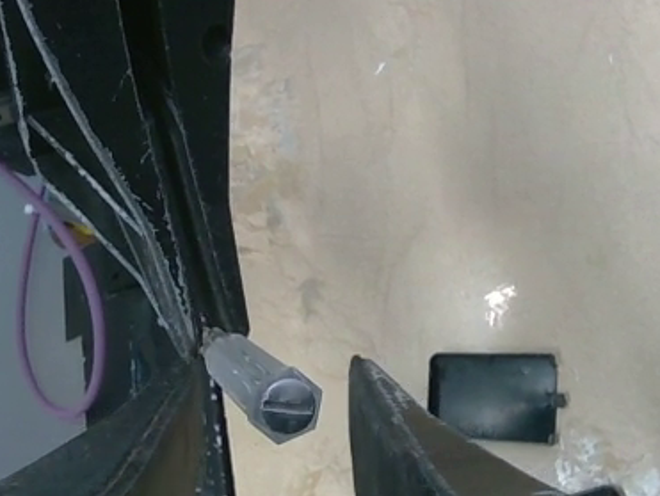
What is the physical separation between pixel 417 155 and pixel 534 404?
0.14m

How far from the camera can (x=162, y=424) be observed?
0.330ft

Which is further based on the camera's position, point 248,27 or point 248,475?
point 248,27

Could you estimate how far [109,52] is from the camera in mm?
150

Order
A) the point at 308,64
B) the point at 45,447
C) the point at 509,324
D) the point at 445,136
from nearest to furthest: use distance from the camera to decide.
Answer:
the point at 509,324, the point at 445,136, the point at 308,64, the point at 45,447

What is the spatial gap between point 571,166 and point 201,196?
0.21m

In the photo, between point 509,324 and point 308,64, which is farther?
point 308,64

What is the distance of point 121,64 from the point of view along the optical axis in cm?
15.2

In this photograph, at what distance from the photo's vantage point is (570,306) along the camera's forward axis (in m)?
0.31

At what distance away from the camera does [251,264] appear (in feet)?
1.37

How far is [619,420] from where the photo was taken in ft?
0.94

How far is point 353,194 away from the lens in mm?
390

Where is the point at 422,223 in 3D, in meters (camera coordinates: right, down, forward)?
(0.046, -0.012, 0.361)

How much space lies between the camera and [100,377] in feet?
1.37

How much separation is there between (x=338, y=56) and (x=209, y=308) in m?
0.28

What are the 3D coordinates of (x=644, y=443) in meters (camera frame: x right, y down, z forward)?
(0.123, 0.077, 0.279)

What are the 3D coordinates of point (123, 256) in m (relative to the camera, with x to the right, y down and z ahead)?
(-0.059, 0.003, 0.196)

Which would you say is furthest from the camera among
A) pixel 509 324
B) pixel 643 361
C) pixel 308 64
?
pixel 308 64

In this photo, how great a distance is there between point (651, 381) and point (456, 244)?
10.7 centimetres

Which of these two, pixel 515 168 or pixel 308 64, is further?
pixel 308 64

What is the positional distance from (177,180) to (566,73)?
234 millimetres

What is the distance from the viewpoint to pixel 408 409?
0.11 m

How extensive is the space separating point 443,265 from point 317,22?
186mm
